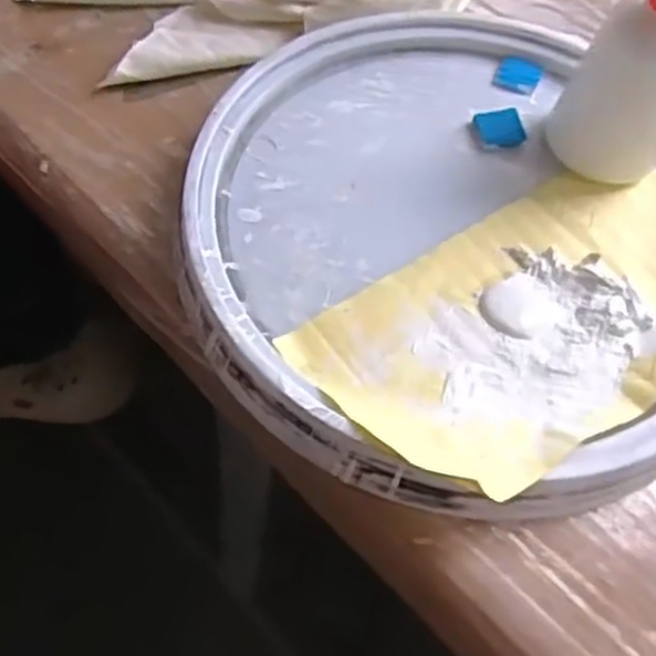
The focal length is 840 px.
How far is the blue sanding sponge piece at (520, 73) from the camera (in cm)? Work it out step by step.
Endpoints: (495, 68), (539, 82)
Real span ≈ 2.8 cm
Span in pixels = √((539 - 495)² + (82 - 68)²) = 46 px
Distance from the camera = focal length × real span / span in pixels = 840 × 2.8 / 46 = 51.1 cm
